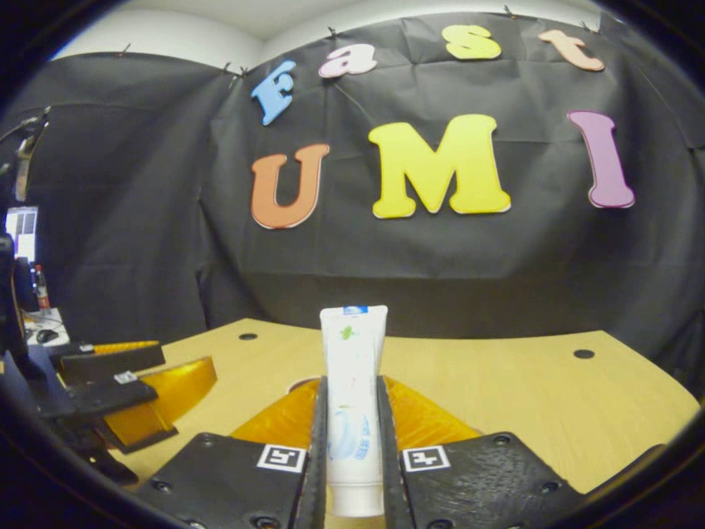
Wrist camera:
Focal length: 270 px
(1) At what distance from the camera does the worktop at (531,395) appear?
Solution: 31.4cm
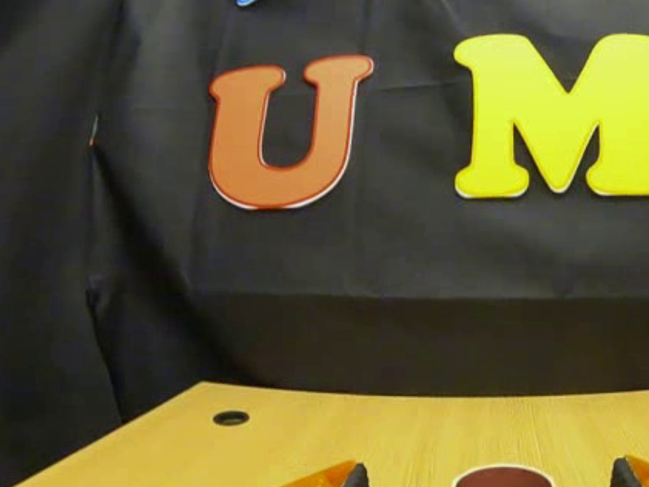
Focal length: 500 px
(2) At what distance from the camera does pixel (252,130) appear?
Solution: 80.7cm
